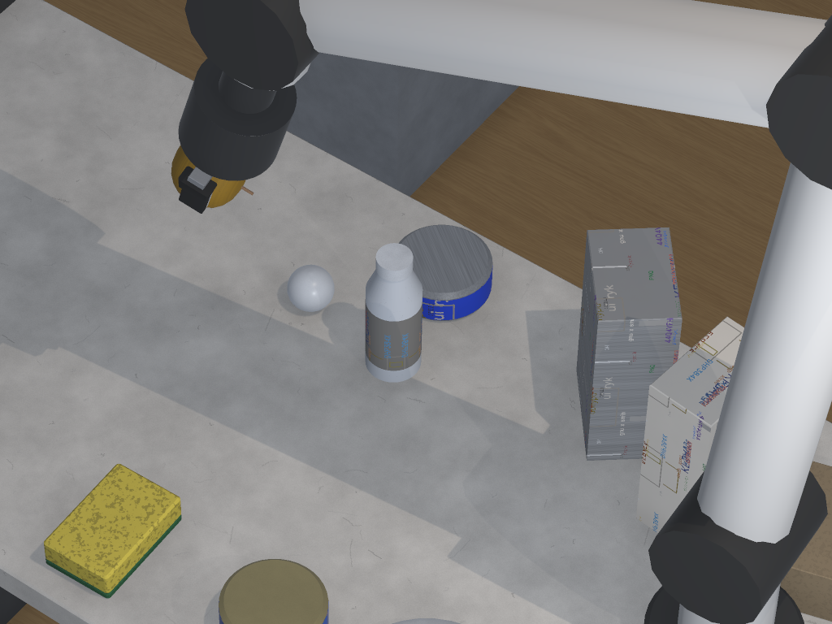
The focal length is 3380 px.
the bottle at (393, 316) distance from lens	9.0 feet
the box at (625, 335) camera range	8.6 feet
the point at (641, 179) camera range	13.5 feet
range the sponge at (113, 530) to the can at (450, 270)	1.2 feet
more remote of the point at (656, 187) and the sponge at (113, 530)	the point at (656, 187)
